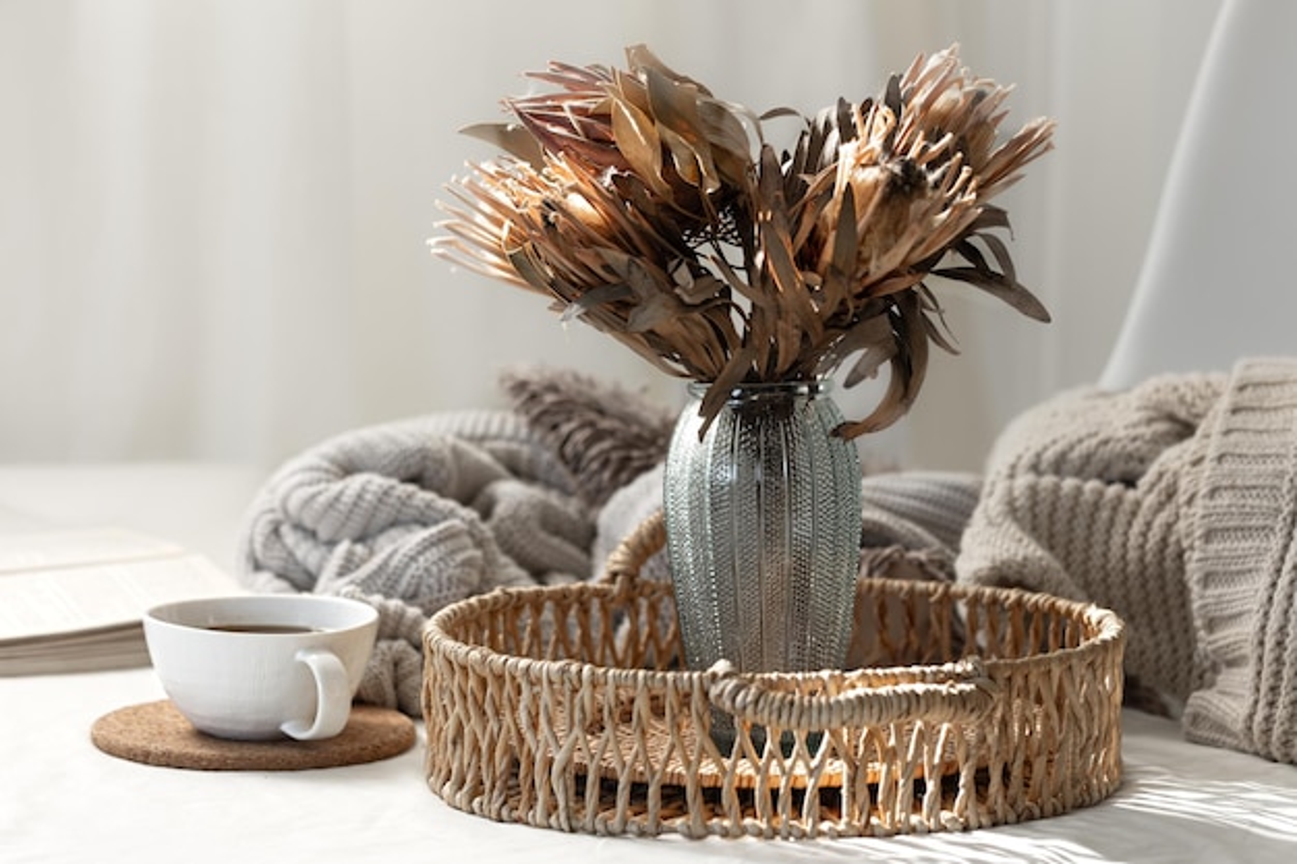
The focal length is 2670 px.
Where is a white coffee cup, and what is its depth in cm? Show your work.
Position in the image: (262, 661)
Opposite edges: (150, 655), (363, 664)
Size in the image = √((363 − 150)² + (664 − 655)²) = 213 px
Physical size ≈ 11.3 cm
Distance from the camera = focal length × physical size / size in the image = 2670 × 11.3 / 213 = 141.6 cm
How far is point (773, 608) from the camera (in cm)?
137.9
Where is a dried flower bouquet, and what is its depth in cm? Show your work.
Position in the image: (748, 220)
Opposite edges: (444, 208), (1003, 226)
Size in the image = √((1003 − 444)² + (226 − 208)²) = 559 px
Physical size ≈ 28.1 cm
Distance from the camera = focal length × physical size / size in the image = 2670 × 28.1 / 559 = 134.2 cm
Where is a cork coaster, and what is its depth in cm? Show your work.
Position in the image: (218, 753)
Opposite edges: (94, 740), (413, 744)
Size in the image = √((413 − 94)² + (744 − 740)²) = 319 px
Physical size ≈ 17.2 cm
Distance from the camera = focal length × physical size / size in the image = 2670 × 17.2 / 319 = 144.0 cm
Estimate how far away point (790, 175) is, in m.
1.352
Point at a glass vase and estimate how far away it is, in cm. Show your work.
Position in the image: (763, 531)
Opposite edges: (726, 742), (767, 386)
Size in the image = √((767 − 726)² + (742 − 386)²) = 358 px
Physical size ≈ 18.6 cm
Distance from the camera = focal length × physical size / size in the image = 2670 × 18.6 / 358 = 138.7 cm
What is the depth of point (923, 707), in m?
1.268
